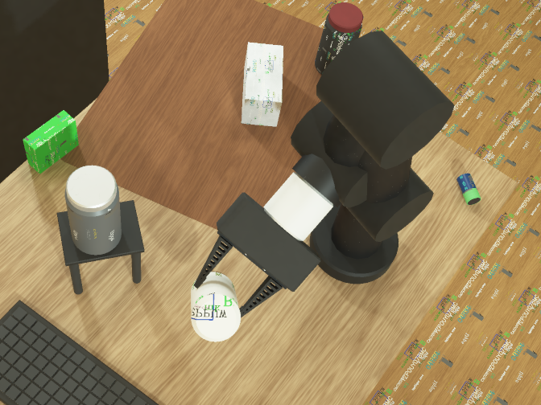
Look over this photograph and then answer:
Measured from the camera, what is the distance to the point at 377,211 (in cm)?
120.0

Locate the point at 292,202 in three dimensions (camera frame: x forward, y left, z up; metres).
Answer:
(1.144, -0.030, -0.001)

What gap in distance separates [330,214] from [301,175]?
10.71 inches

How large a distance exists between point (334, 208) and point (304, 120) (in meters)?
0.297

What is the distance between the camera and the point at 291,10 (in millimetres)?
2607

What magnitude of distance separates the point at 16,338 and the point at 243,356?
13.35 inches

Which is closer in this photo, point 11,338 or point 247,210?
point 247,210

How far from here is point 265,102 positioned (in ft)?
4.782

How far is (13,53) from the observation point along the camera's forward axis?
181.1cm

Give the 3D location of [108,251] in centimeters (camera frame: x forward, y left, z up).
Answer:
(122.4, 23.4, -7.1)

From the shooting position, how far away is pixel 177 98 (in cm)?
152.5

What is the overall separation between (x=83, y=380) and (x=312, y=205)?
428 mm

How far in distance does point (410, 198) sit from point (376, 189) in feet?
0.218

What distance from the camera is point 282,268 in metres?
1.160

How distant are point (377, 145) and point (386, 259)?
45.7cm

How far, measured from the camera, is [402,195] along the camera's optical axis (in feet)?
3.904

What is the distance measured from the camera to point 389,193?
1167 mm

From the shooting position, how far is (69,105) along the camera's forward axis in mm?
2155

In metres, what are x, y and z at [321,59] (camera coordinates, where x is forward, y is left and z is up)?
(1.556, -0.093, 0.261)
